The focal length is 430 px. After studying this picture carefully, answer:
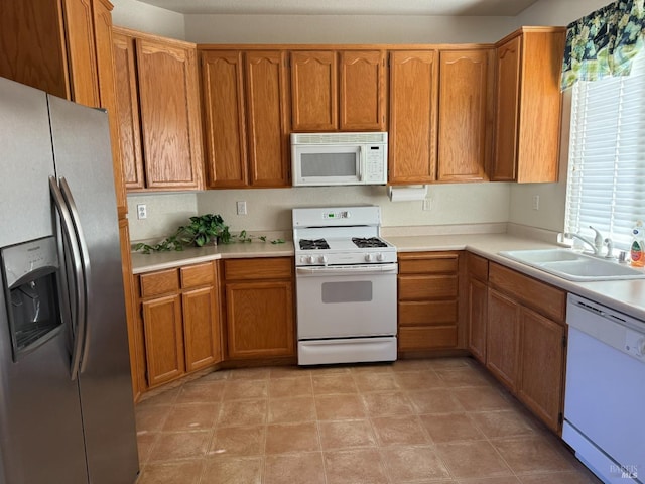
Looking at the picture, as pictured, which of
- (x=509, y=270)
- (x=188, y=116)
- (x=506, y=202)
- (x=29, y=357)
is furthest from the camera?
(x=506, y=202)

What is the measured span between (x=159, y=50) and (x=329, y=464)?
275 cm

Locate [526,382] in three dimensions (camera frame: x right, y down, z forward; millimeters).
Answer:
(1158, 798, 2445)

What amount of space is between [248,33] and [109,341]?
2668 millimetres

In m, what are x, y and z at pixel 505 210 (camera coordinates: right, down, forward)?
(1.61, -0.28, 3.80)

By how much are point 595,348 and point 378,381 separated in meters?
1.46

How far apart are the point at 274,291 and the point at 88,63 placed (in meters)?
1.83

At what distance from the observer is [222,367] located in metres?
3.25

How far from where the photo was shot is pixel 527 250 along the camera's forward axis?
2.86 m

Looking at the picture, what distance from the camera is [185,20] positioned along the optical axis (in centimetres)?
337

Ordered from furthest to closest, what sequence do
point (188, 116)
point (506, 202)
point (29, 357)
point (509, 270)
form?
point (506, 202)
point (188, 116)
point (509, 270)
point (29, 357)

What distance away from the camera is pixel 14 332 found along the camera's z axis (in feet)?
3.71

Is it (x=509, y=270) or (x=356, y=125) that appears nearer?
(x=509, y=270)

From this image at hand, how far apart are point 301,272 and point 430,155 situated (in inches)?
54.4

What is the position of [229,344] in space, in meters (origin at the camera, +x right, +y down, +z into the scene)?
(-0.69, 0.75, 3.17)

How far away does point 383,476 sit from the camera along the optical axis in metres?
2.05

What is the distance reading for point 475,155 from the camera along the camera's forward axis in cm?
341

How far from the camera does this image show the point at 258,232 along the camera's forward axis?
3639 mm

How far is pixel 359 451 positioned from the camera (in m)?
2.24

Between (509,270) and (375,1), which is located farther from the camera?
(375,1)

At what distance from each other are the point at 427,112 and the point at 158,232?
7.51 feet

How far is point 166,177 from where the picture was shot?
3.01m
